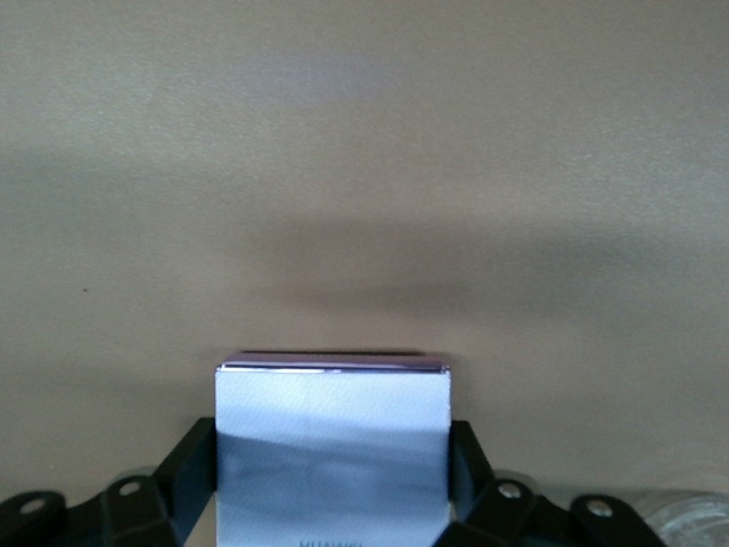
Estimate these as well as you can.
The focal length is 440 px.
(1) What's the depth of the phone located at 333,450 in this frame? I need it in inches. Number only.
Solution: 5.4
(2) How much distance separates the camera from point 14,376? I need it in inches. Number only.
Solution: 6.0
(3) Find the depth of point 532,282. I need it in inches. Number only.
Solution: 5.8
(4) Distance of point 14,376 relative to the phone located at 333,450? I need it in inches. Number only.
Solution: 4.6
(5) Checking: how far is point 449,354 from my camera right now? I need it in inches. Number only.
Solution: 6.0
(6) Point 112,288: less than 10 in from camera? Return a boolean.
Solution: true
(7) For this image, determine the depth of point 186,270. I need it in inches. Number only.
Solution: 5.8
